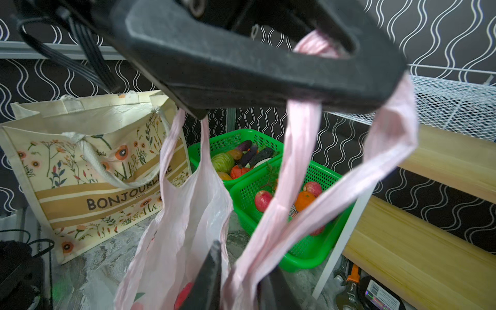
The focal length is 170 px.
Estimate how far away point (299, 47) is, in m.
0.064
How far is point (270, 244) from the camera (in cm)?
6.8
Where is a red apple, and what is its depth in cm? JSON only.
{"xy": [262, 197], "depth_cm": 52.0}
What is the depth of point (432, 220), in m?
0.465
